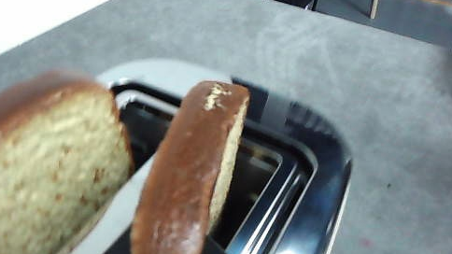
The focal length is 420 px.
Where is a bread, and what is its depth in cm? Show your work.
Location: (184, 203)
Opposite edges: (135, 214), (208, 232)
Size in pixels = sqrt((208 - 135)**2 + (232 - 214)**2) = 75 px
Actual size ~ 1.7 cm
Depth = focal length * actual size / size in pixels = 420 * 1.7 / 75 = 9.5 cm
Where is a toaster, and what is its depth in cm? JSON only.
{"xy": [317, 203], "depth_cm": 18.6}
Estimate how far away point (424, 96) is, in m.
0.582
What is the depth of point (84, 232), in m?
0.180
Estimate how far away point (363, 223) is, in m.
0.413
